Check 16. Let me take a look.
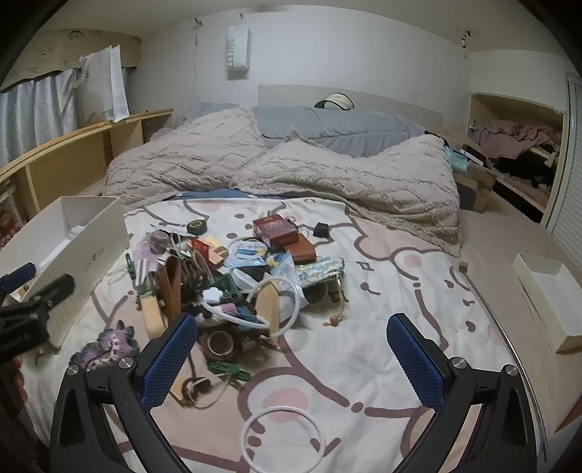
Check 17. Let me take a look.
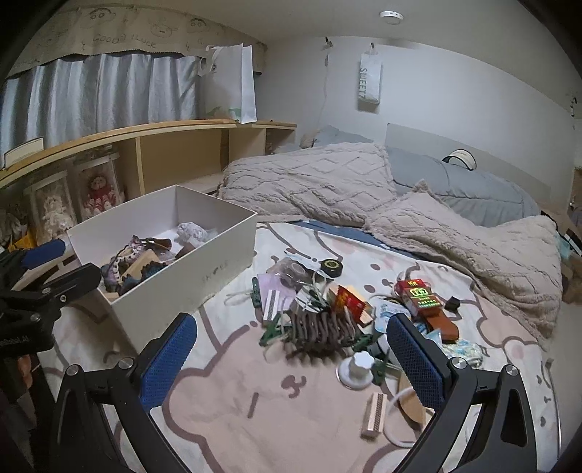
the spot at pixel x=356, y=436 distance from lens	18.1cm
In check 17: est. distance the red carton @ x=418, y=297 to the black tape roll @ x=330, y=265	19.9cm
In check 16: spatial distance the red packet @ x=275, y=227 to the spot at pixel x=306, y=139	62.6cm
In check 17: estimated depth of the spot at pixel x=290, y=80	114.9cm
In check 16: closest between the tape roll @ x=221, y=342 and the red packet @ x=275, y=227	the tape roll
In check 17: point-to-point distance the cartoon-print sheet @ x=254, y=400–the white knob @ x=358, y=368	13.3cm
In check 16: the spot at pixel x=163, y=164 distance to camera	62.3cm
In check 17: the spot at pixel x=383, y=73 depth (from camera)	88.9cm
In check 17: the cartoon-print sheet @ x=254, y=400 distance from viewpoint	22.4cm
